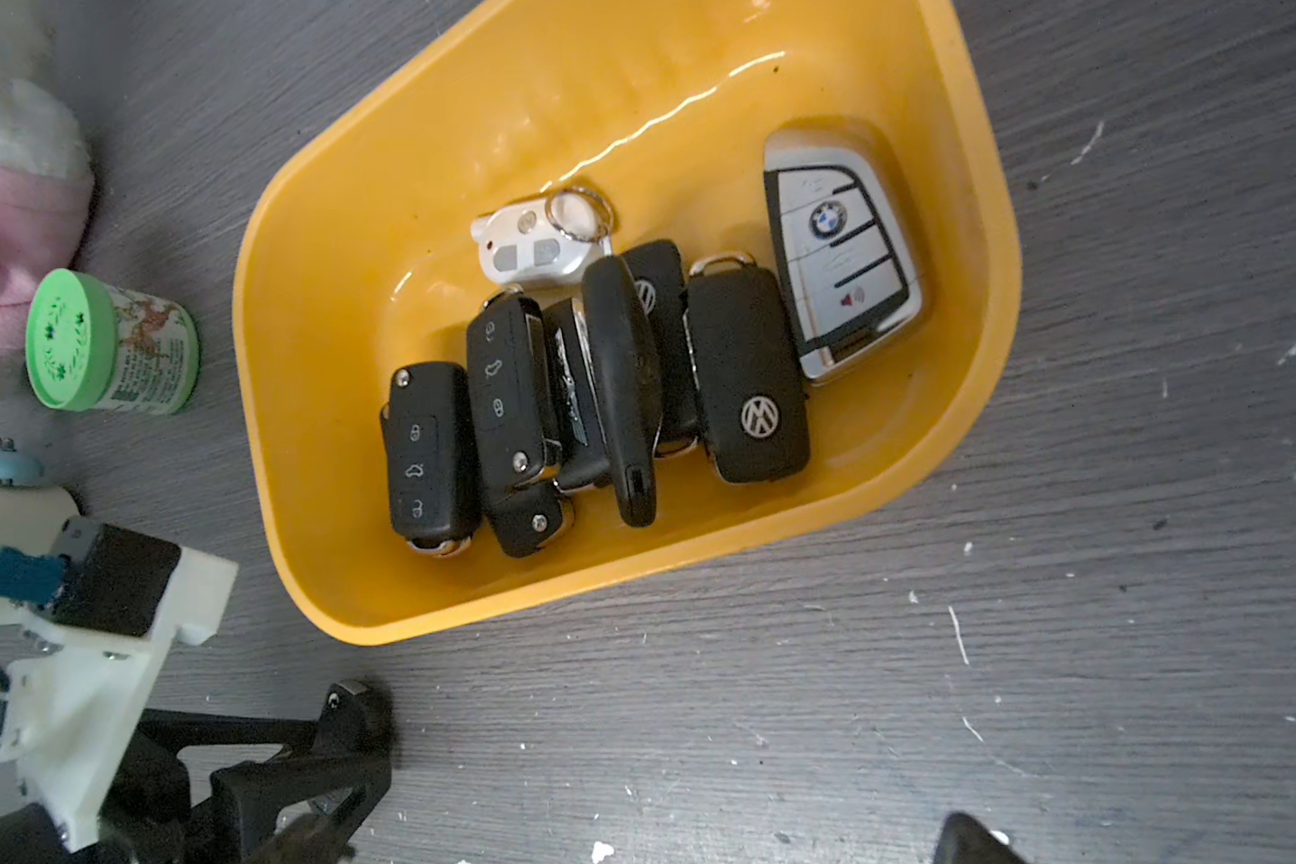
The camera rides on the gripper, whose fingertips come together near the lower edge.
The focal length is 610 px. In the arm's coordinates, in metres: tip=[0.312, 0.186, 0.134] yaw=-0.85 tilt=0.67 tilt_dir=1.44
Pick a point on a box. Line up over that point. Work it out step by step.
Box: at (298, 418)
Going straight down, the gripper lands at: (824, 665)
Offset right in the picture: about -0.191 m
Offset up in the picture: about 0.081 m
Picture right, in the arm's axes = (cos(yaw), sin(yaw)) = (cos(-0.85), sin(-0.85)) = (0.660, -0.751)
Picture up, in the arm's axes = (-sin(yaw), cos(yaw)) = (0.751, 0.660)
Move = offset right * picture right + offset up * picture up = -0.191 * (0.660, -0.751) + 0.081 * (0.751, 0.660) = (-0.065, 0.197) m
New position = tip + move = (0.312, 0.186) + (-0.065, 0.197) = (0.247, 0.383) m
Distance to move = sqrt((-0.065)^2 + 0.197^2) = 0.207 m
Already lined up (within 0.02 m)? 0.207 >= 0.02, so no
